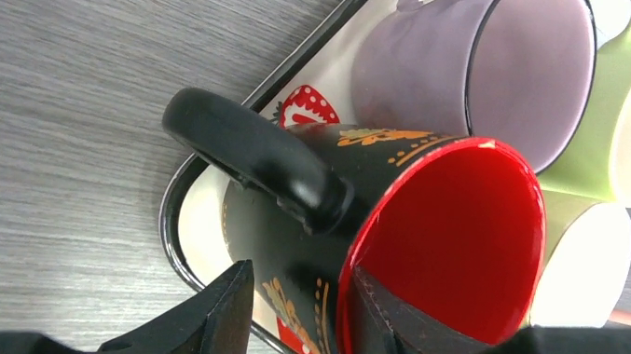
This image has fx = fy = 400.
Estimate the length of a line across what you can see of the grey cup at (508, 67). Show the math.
Actual span: about 11.2 cm
Opposite edges: (370, 32), (589, 89)
Span in the image = sqrt((589 - 370)^2 + (89 - 32)^2) = 226 px
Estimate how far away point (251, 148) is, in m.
0.11
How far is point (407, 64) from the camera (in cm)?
18.6
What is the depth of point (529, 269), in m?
0.16
